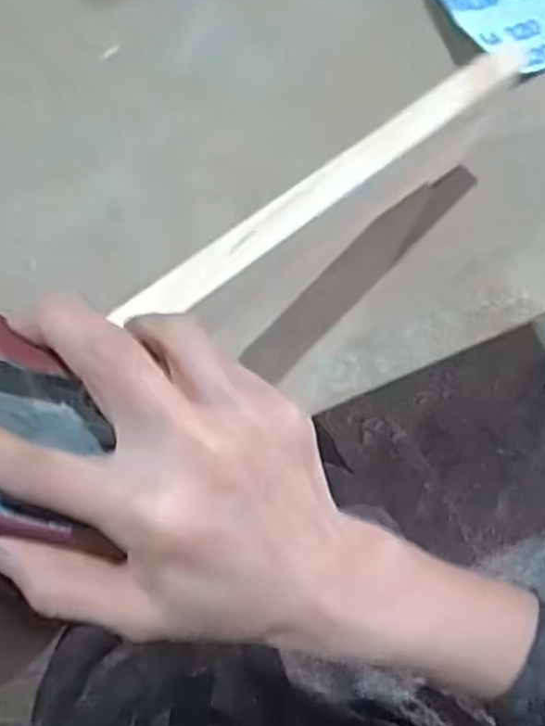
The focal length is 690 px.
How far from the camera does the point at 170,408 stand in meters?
0.210

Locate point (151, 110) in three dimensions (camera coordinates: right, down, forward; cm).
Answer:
(-6.7, -14.5, 46.8)

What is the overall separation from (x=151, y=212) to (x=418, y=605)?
1.001ft

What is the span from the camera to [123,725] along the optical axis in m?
0.453

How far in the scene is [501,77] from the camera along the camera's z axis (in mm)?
362

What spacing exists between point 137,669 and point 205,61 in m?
0.402

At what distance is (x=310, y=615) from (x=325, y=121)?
0.336 metres

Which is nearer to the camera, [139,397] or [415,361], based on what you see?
[139,397]

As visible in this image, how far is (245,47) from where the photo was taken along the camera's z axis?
47.6 centimetres

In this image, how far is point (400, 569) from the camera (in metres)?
0.236

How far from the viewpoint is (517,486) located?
1085 millimetres

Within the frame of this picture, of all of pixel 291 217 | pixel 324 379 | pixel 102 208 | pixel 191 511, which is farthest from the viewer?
pixel 102 208

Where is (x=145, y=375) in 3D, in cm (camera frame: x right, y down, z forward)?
(-3.6, 0.6, 21.3)

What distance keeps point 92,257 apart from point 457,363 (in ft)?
2.625

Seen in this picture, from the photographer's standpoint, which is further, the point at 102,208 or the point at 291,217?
the point at 102,208

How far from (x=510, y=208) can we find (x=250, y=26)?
19.6 cm

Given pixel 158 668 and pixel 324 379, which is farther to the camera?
pixel 158 668

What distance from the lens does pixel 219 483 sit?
0.205 m

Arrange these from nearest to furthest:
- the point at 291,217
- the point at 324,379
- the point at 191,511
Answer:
the point at 191,511 → the point at 291,217 → the point at 324,379

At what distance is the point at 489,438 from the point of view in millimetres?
1106

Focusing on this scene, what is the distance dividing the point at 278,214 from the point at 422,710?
0.328 m

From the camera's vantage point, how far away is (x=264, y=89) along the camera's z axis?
0.471 metres

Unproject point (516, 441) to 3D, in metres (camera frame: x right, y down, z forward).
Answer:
(0.409, 0.132, 1.100)
